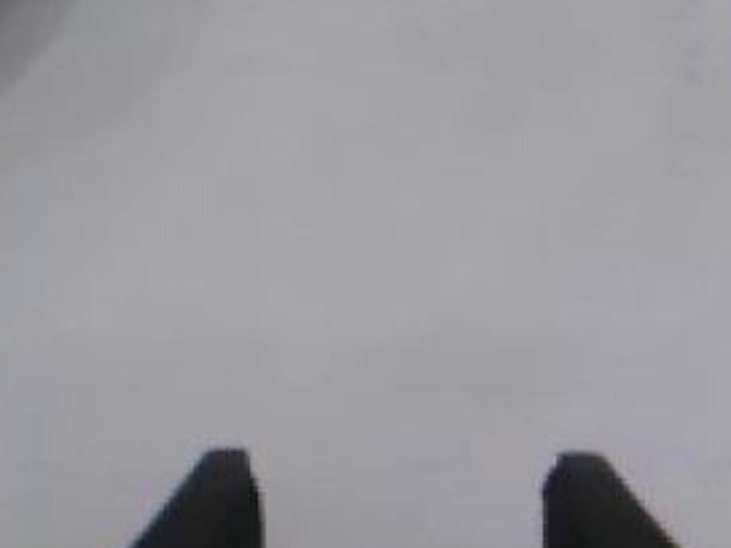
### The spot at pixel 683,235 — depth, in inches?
16.3 in.

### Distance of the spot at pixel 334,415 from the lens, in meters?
0.385 m.

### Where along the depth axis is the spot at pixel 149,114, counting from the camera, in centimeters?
46.2 cm.

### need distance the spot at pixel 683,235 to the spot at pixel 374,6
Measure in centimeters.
14.5 cm.

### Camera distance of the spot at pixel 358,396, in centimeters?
38.8 cm.

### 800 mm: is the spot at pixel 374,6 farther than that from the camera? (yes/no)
No.

